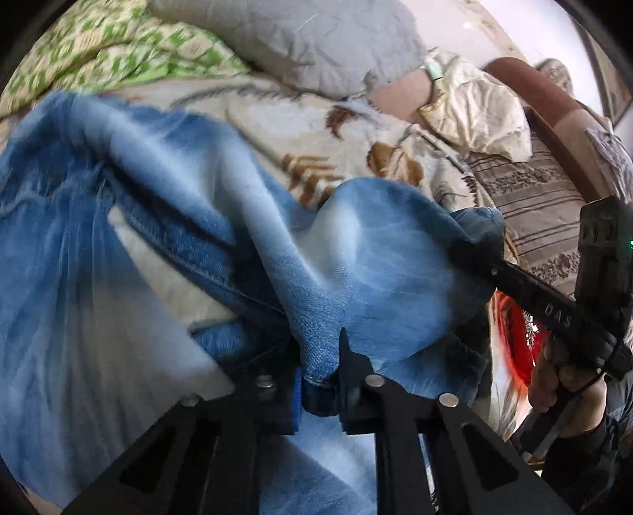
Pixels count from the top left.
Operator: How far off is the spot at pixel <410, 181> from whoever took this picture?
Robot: Around 12.5 in.
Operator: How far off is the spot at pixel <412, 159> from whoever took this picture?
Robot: Around 14.3 in.
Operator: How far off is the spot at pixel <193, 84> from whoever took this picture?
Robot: Around 9.4 in.
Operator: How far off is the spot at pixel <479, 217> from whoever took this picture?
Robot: Around 6.3 in.
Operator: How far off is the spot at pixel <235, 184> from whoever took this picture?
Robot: Around 4.9 in.
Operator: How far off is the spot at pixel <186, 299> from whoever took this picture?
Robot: Around 5.0 in.
